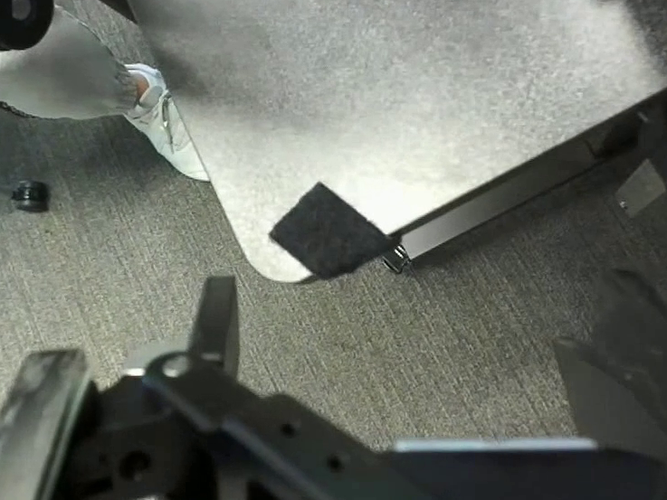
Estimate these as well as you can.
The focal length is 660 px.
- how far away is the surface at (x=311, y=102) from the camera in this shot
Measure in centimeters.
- Roughly 22.5 cm.
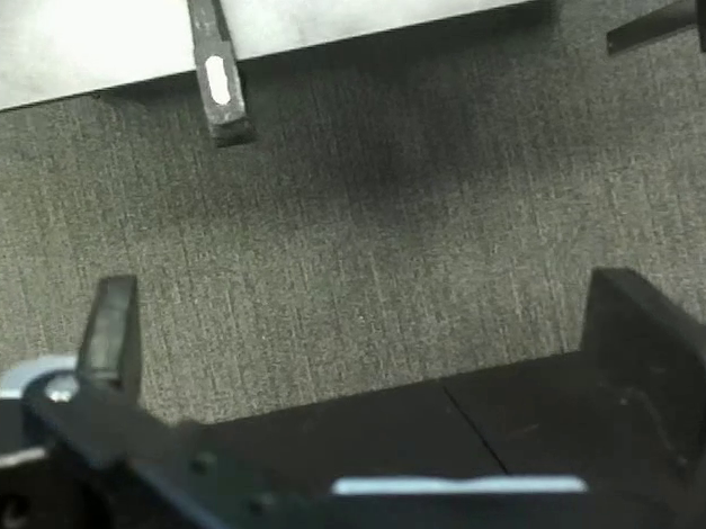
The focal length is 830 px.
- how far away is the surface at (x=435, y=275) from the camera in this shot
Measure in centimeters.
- Roughly 114.0 cm.
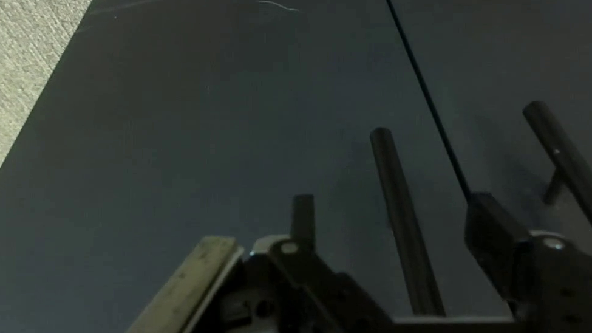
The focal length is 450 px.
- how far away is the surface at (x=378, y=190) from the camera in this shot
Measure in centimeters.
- Roughly 25.5 cm.
